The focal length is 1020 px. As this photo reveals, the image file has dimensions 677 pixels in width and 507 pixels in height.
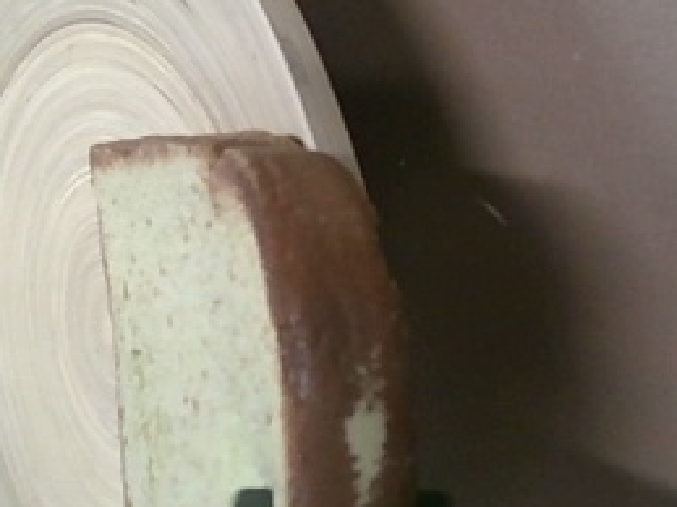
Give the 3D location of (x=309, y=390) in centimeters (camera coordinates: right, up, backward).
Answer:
(-0.4, -1.9, -14.4)

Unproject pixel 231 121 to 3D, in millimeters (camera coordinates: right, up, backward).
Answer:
(-24, 30, -234)

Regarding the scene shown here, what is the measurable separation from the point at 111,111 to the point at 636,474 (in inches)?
6.99

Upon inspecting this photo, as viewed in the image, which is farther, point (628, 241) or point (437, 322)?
point (437, 322)

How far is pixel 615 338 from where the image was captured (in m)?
0.185

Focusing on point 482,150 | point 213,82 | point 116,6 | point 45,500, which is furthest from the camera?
point 45,500

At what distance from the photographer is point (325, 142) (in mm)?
177

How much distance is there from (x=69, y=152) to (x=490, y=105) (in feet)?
0.516

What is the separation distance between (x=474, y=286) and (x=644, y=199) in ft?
0.150

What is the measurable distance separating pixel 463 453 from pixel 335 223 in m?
0.084

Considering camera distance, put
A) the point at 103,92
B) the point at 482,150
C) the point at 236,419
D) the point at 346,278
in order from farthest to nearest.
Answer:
the point at 103,92
the point at 482,150
the point at 236,419
the point at 346,278

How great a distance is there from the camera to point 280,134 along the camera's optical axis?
20.0 cm

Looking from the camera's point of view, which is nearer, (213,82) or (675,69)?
(675,69)

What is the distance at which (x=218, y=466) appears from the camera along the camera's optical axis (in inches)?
7.32

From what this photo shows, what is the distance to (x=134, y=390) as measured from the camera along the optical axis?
0.230 metres

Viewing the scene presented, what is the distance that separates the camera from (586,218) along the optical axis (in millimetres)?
186

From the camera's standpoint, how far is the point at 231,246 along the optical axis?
0.540 feet

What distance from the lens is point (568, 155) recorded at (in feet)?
0.615

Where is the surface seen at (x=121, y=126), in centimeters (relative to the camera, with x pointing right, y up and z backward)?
(-6.0, 3.6, -28.7)

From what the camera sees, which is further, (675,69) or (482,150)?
(482,150)

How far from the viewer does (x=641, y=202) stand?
177 millimetres

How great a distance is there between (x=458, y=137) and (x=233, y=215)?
0.065 meters

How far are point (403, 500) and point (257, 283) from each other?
0.126 feet
